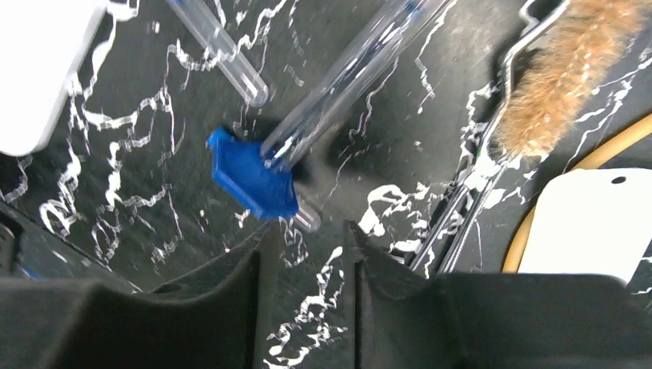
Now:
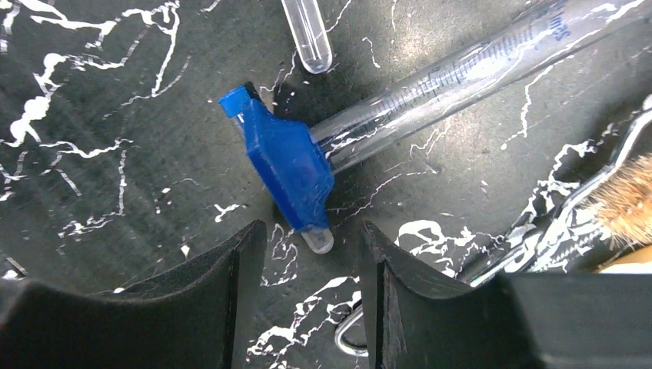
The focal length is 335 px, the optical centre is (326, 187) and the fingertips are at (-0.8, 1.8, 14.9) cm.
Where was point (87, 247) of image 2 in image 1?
[171, 267]
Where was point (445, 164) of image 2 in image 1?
[381, 137]
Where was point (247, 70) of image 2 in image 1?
[221, 115]
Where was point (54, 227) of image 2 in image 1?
[149, 257]
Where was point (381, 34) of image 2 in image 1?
[296, 58]
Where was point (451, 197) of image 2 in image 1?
[397, 162]
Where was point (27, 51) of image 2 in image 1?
[99, 150]
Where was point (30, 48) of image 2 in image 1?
[100, 147]
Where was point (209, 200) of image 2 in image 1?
[230, 211]
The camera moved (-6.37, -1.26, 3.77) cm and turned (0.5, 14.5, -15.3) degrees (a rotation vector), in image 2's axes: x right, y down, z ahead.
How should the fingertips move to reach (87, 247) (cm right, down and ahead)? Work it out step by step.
Same point in image 1: (171, 267)
Lens distortion: small
Corrected for the turn = (171, 267) rotated by (-0.5, -14.5, 15.3) degrees = (31, 220)
Shift in x = 31 − 87 = -56 px
Pixels from centre = 31 − 326 = -295 px
Depth = (focal length × move right − pixels from centre × move ahead) ÷ shift = (335 × (-6.37) − (-295) × 3.77) ÷ (-56) = (-2133.95 − (-1112.15)) ÷ (-56) = -1021.8 ÷ (-56) = 18.2 cm
Right of the camera ≈ -13.2 cm
Down from the camera ≈ 3.3 cm
Offset = (right, down, depth) − fingertips = (-13.2, 3.3, 18.2) − (-0.8, 1.8, 14.9) = (-12.4, 1.5, 3.3) cm
Would closing now pinch that exact spot? no
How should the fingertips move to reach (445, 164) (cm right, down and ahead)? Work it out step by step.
Same point in image 1: (381, 137)
Lens distortion: small
Corrected for the turn = (381, 137) rotated by (-0.5, -14.5, 15.3) degrees = (307, 145)
Shift in x = 307 − 445 = -138 px
Pixels from centre = 307 − 326 = -19 px
Depth = (focal length × move right − pixels from centre × move ahead) ÷ shift = (335 × (-6.37) − (-19) × 3.77) ÷ (-138) = (-2133.95 − (-71.63)) ÷ (-138) = -2062.32 ÷ (-138) = 14.9 cm
Right of the camera = (x − centre x) × depth ÷ focal length = (445 − 326) × 14.9 ÷ 335 = 5.3 cm
Down from the camera = (y − centre y) × depth ÷ focal length = (164 − 187) × 14.9 ÷ 335 = -1.0 cm
Offset = (right, down, depth) − fingertips = (5.3, -1.0, 14.9) − (-0.8, 1.8, 14.9) = (6.1, -2.8, 0.0) cm
Would closing now pinch that exact spot? no
